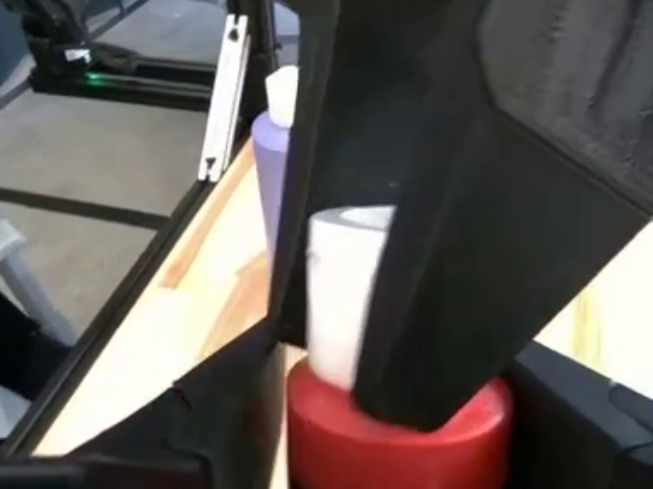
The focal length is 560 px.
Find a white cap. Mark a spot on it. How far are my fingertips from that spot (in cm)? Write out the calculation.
Where the fingertips would meet: pixel (386, 344), depth ~ 10.9 cm
White cap: pixel (284, 79), depth ~ 29.2 cm
Forward = object depth - fingertip depth = 29.2 - 10.9 = 18.3 cm
Right of the fingertips ~ -3.5 cm
Down from the fingertips ~ -10.7 cm
Total distance = sqrt(forward**2 + right**2 + down**2) = sqrt(18.3**2 + (-3.5)**2 + (-10.7)**2) = 21.5 cm
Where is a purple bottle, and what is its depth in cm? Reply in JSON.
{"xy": [272, 125], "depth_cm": 30.4}
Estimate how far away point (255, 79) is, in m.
0.53
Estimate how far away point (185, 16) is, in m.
2.89
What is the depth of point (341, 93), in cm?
8.9
